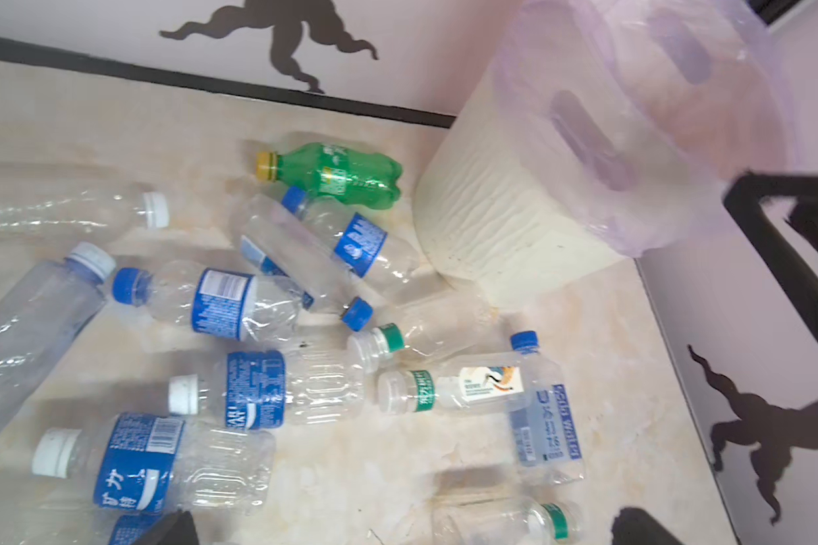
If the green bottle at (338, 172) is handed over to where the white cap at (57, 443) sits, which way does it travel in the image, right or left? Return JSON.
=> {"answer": "left"}
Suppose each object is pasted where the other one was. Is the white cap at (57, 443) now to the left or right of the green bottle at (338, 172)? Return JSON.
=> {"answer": "right"}
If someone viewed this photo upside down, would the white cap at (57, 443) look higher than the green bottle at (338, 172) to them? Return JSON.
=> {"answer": "yes"}
